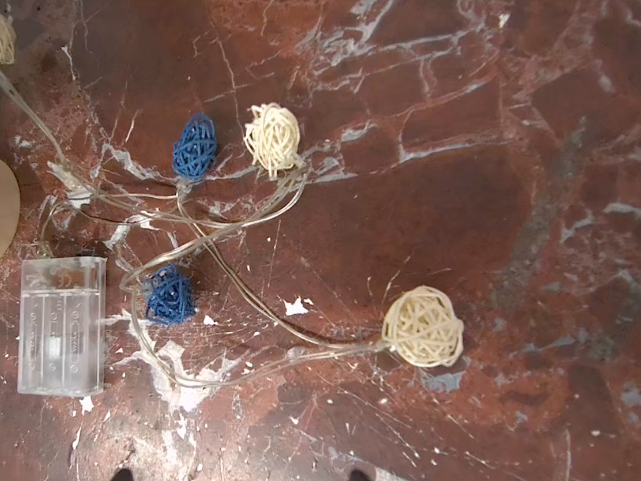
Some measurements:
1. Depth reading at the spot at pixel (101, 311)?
Estimated at 21.5 centimeters.
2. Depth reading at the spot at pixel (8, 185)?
Estimated at 23.0 centimeters.
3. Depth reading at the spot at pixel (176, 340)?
Estimated at 21.2 centimeters.
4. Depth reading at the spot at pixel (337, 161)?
Estimated at 21.8 centimeters.
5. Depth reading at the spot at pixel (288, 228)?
Estimated at 21.5 centimeters.
